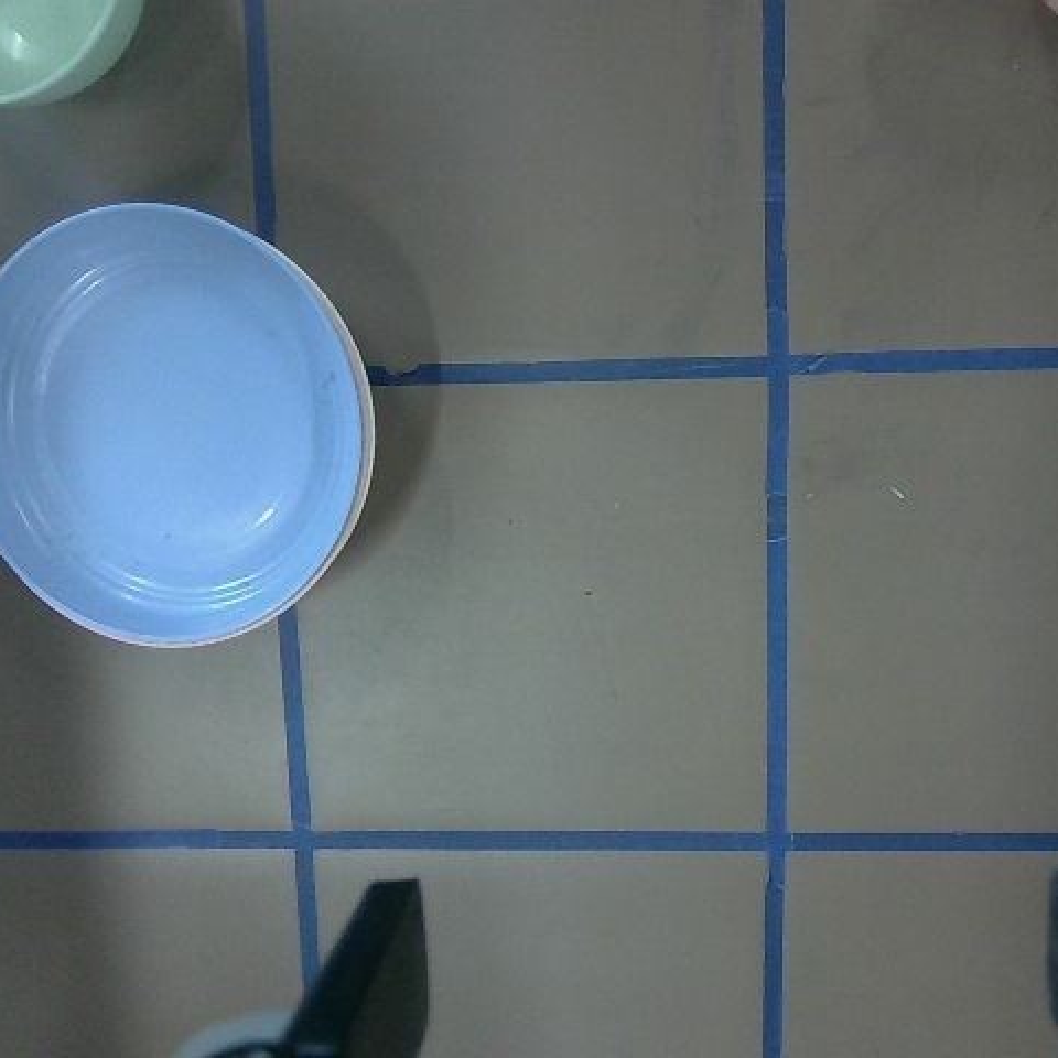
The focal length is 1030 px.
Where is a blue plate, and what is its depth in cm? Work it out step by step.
Position in the image: (162, 397)
Edges: (3, 267), (315, 578)
Span in pixels = √((315 - 3)² + (578 - 267)²) = 441 px
True span ≈ 20.0 cm
Depth = focal length × true span / span in pixels = 1030 × 20.0 / 441 = 46.7 cm
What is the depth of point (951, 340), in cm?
48.2
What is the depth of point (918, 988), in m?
0.52
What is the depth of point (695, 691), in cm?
51.1
